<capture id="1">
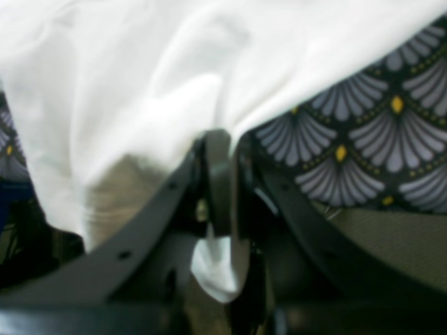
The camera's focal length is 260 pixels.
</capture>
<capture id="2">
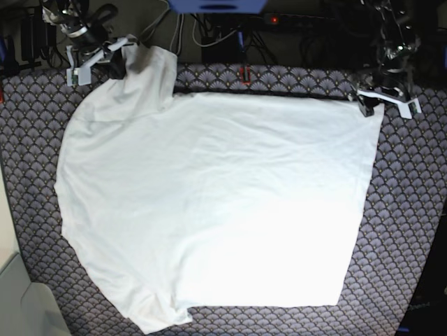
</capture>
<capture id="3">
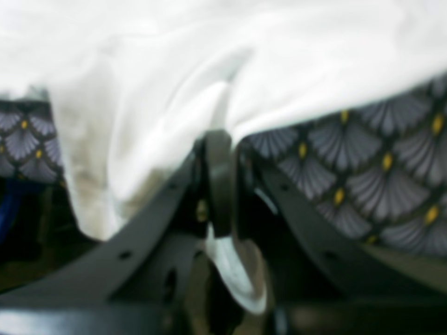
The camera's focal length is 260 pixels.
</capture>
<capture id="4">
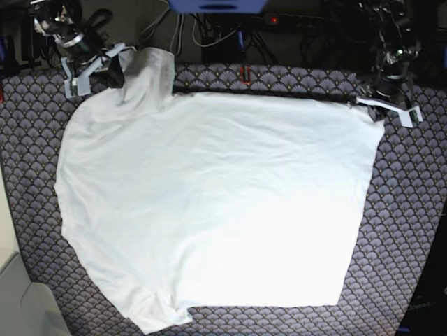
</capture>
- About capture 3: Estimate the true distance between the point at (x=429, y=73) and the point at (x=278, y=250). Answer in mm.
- 105 mm
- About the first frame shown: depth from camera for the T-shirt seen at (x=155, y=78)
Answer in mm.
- 123 mm
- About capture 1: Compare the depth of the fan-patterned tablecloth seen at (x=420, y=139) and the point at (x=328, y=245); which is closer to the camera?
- the point at (x=328, y=245)
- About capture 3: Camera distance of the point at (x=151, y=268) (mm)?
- 60 mm
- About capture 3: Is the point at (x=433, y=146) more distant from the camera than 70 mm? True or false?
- true
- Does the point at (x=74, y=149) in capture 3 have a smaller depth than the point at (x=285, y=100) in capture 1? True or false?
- false
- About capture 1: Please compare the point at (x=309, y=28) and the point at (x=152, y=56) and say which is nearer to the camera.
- the point at (x=309, y=28)
